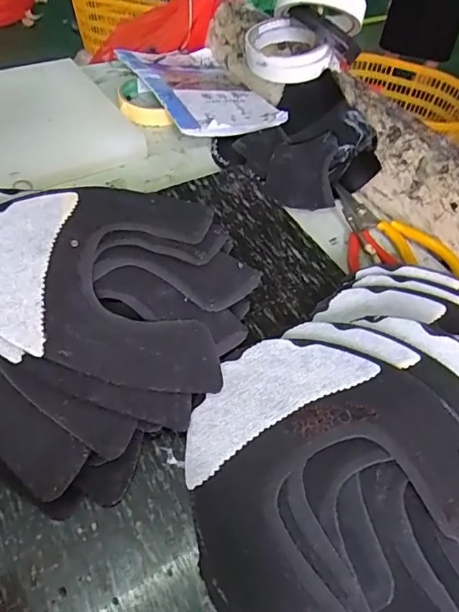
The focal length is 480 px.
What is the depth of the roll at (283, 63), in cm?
52.0
